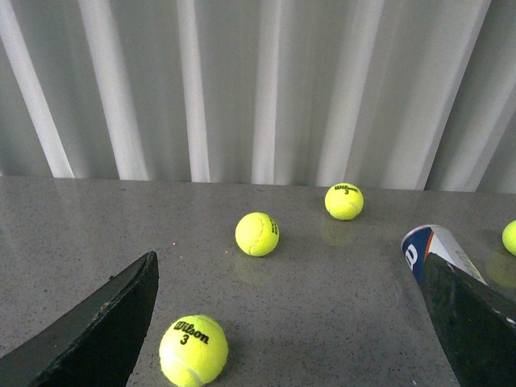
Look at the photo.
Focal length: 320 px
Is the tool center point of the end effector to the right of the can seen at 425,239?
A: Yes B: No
B: No
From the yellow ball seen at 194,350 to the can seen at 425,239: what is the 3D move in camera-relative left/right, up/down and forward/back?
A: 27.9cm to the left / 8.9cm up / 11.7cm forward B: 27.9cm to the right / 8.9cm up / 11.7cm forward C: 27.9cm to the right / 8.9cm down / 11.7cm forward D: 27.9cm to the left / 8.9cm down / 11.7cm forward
B: 27.9cm to the right / 8.9cm up / 11.7cm forward
